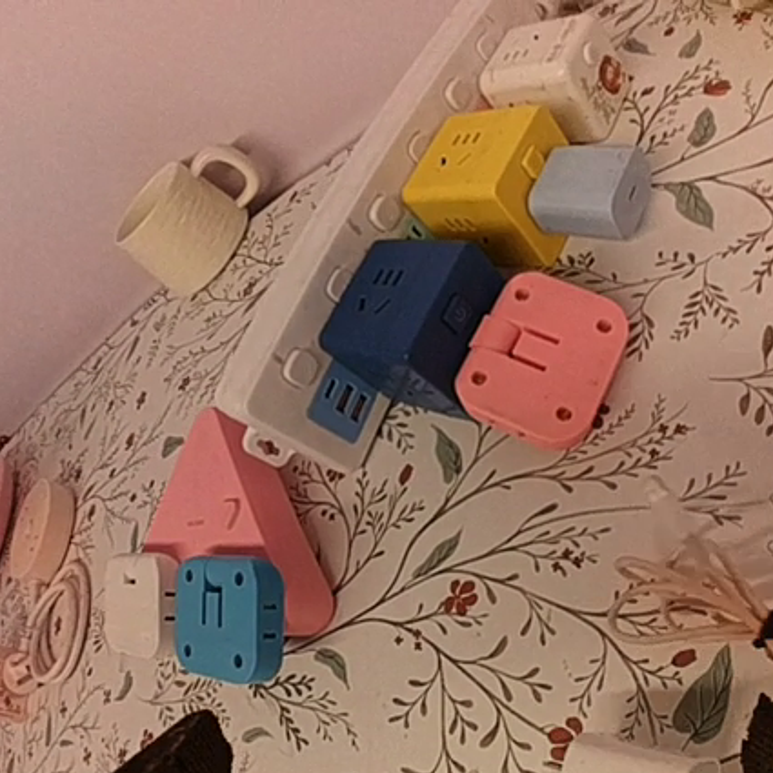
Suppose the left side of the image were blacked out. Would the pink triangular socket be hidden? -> yes
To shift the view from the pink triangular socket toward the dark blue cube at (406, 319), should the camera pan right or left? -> right
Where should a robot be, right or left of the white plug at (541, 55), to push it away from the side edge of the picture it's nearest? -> right
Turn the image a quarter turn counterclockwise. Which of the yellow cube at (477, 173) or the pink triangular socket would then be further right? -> the pink triangular socket
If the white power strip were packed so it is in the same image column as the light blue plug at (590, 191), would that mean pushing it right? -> yes
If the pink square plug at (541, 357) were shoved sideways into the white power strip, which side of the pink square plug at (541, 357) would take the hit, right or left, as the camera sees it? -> left
